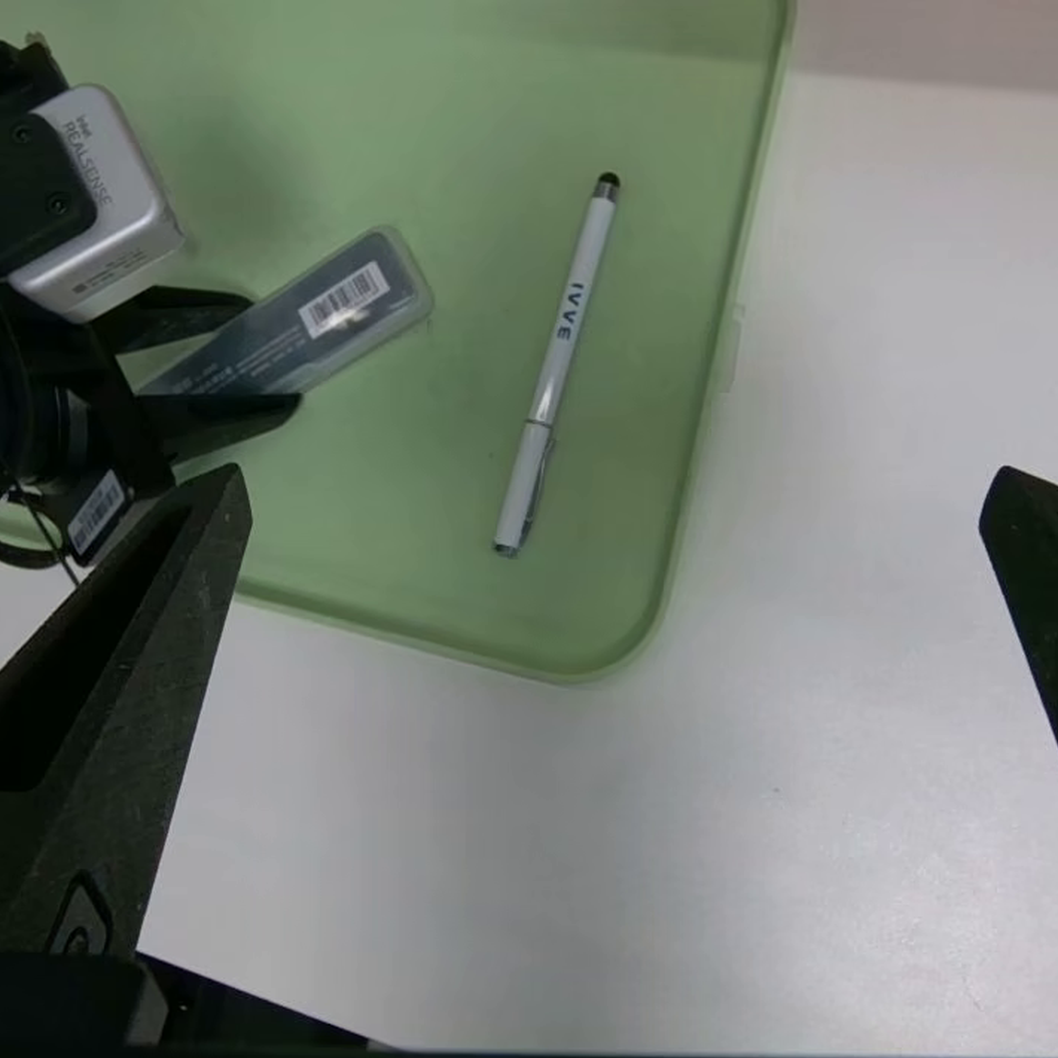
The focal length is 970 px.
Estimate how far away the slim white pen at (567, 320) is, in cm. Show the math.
Physical span ~ 13.9 cm
Edges: (506, 555), (607, 172)
Apparent span = sqrt((607 - 506)**2 + (555 - 172)**2) = 396 px
Distance from the camera = focal length * physical span / apparent span = 970 * 13.9 / 396 = 34.0 cm
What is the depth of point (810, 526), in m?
0.323
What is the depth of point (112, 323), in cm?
32.5
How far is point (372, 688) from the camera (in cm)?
35.5
